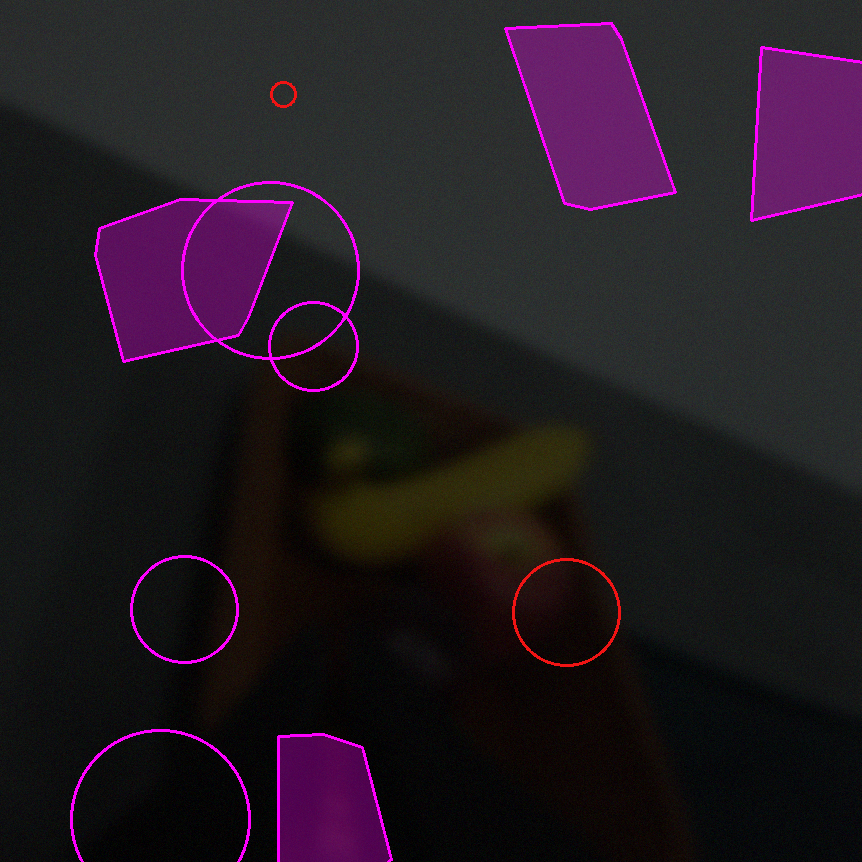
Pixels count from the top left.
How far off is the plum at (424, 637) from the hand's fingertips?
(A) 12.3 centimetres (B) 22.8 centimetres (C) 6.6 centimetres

(B) 22.8 centimetres

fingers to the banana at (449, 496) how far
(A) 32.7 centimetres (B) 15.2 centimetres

(A) 32.7 centimetres

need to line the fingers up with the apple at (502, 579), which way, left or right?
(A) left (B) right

(B) right

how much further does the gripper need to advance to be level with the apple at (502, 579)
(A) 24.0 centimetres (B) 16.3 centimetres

(A) 24.0 centimetres

